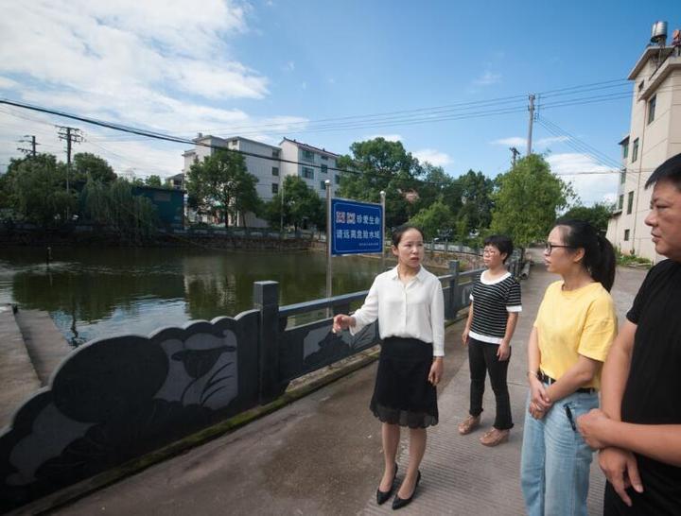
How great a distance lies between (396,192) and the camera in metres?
36.5

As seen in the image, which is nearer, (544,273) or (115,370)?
(115,370)

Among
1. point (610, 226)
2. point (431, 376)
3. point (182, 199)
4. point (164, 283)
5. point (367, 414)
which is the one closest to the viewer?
point (431, 376)

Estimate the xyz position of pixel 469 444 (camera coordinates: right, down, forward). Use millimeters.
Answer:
(1024, 1481, 2830)

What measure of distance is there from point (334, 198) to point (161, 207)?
35476 mm

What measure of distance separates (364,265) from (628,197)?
59.1 ft

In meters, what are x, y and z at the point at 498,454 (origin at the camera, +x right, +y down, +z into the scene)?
(1.20, 1.48, 2.70)

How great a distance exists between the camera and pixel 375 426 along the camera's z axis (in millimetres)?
3082

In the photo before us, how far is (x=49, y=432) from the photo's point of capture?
207 centimetres

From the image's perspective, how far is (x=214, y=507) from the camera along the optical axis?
2.15 meters

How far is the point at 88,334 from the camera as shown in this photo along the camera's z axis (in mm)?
8578

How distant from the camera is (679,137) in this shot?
58.6 ft

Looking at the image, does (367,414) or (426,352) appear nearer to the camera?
(426,352)

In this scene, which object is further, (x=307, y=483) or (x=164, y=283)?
(x=164, y=283)

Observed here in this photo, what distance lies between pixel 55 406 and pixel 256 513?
1.33m

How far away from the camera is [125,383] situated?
2.36m

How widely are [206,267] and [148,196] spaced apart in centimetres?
1827

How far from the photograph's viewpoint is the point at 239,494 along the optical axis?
7.43 ft

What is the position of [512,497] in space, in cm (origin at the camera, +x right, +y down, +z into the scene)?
(108, 151, 225)

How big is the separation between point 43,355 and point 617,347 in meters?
7.71

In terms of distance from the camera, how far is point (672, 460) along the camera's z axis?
0.90 meters

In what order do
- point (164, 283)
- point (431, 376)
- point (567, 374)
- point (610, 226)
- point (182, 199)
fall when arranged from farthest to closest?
point (182, 199), point (610, 226), point (164, 283), point (431, 376), point (567, 374)

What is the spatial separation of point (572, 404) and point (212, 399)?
98.9 inches
